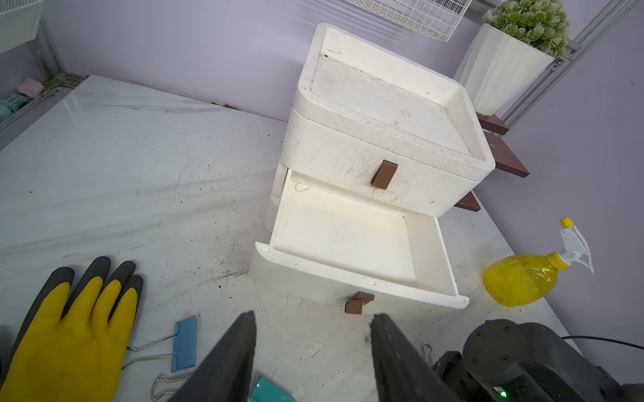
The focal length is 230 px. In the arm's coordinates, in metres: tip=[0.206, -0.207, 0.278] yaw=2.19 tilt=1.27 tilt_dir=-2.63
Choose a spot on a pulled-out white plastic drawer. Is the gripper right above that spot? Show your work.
Pulled-out white plastic drawer: at (331, 282)
Spot straight below the gripper: (243, 398)
Gap right in the image ≈ 0.059 m
Gap up in the image ≈ 0.082 m
Image right, in the arm's axes = (cos(yaw), sin(yaw)) = (cos(2.19), sin(2.19)) = (-0.580, 0.814)
Image up, in the arm's axes = (-sin(yaw), cos(yaw)) = (-0.814, -0.580)
Move = gap right × image right + gap up × image up = 0.059 × (-0.580, 0.814) + 0.082 × (-0.814, -0.580) = (-0.101, 0.000) m
New position = tip + move = (0.206, -0.207) + (-0.101, 0.000) = (0.105, -0.207) m
Distance to move = √((-0.101)² + 0.000²) = 0.101 m
Lined up (within 0.02 m)? 0.101 ≥ 0.02, so no
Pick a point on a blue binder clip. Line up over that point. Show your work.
Blue binder clip: at (184, 344)
Spot straight below the gripper: (243, 398)
Gap right in the image ≈ -0.081 m
Gap up in the image ≈ 0.044 m
Image right, in the arm's axes = (cos(yaw), sin(yaw)) = (cos(2.19), sin(2.19)) = (-0.580, 0.814)
Image up, in the arm's axes = (-sin(yaw), cos(yaw)) = (-0.814, -0.580)
Move = gap right × image right + gap up × image up = -0.081 × (-0.580, 0.814) + 0.044 × (-0.814, -0.580) = (0.011, -0.091) m
New position = tip + move = (0.206, -0.207) + (0.011, -0.091) = (0.217, -0.298) m
Distance to move = √(0.011² + (-0.091)²) = 0.092 m
Lined up to begin with (within 0.02 m)? 0.092 ≥ 0.02, so no
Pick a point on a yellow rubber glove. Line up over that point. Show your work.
Yellow rubber glove: at (69, 334)
Spot straight below the gripper: (243, 398)
Gap right in the image ≈ -0.193 m
Gap up in the image ≈ 0.041 m
Image right, in the arm's axes = (cos(yaw), sin(yaw)) = (cos(2.19), sin(2.19)) = (-0.580, 0.814)
Image up, in the arm's axes = (-sin(yaw), cos(yaw)) = (-0.814, -0.580)
Move = gap right × image right + gap up × image up = -0.193 × (-0.580, 0.814) + 0.041 × (-0.814, -0.580) = (0.079, -0.181) m
New position = tip + move = (0.206, -0.207) + (0.079, -0.181) = (0.285, -0.388) m
Distance to move = √(0.079² + (-0.181)²) = 0.197 m
Lined up to begin with (within 0.02 m)? 0.197 ≥ 0.02, so no
